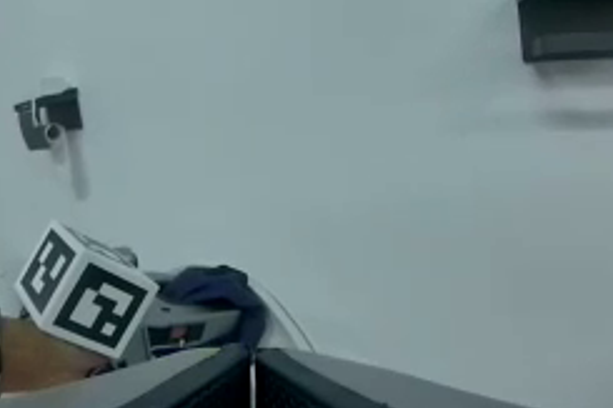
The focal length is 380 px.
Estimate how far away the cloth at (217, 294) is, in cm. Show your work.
True span ≈ 9.3 cm
Edge pixels: (181, 273), (265, 323)
Apparent span = sqrt((265 - 181)^2 + (323 - 273)^2) = 98 px
Depth = focal length * true span / apparent span = 380 * 9.3 / 98 = 36.1 cm
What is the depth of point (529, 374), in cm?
49.0
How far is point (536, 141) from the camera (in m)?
0.44
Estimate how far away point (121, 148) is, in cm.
85.2
